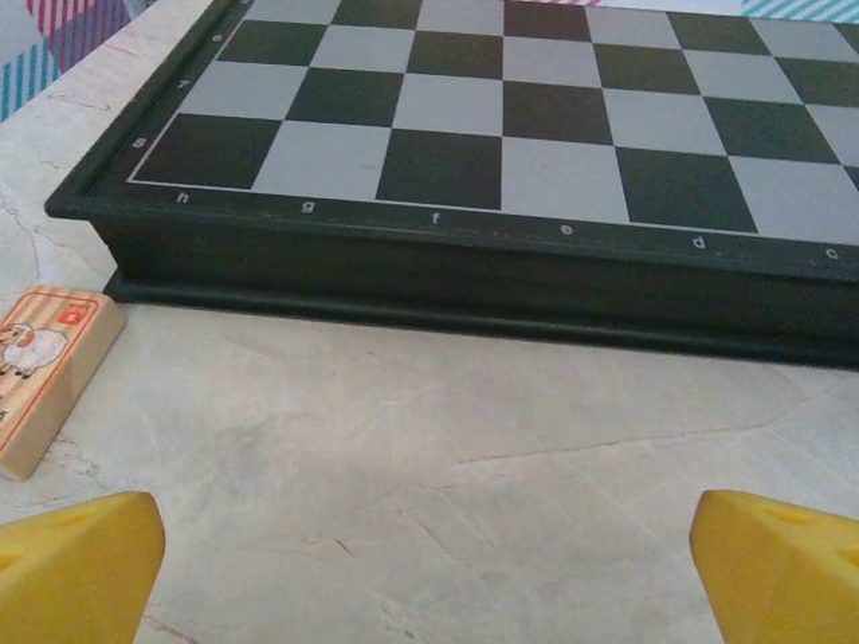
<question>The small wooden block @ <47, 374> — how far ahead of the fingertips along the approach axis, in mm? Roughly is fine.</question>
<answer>65 mm in the pointing direction.</answer>
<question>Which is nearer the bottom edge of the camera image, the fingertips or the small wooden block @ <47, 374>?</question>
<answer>The fingertips are closer to the bottom edge than the small wooden block @ <47, 374>.</answer>
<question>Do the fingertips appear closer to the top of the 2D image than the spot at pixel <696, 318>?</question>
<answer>No.</answer>
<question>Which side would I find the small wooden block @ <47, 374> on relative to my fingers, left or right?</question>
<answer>Easy: left.</answer>
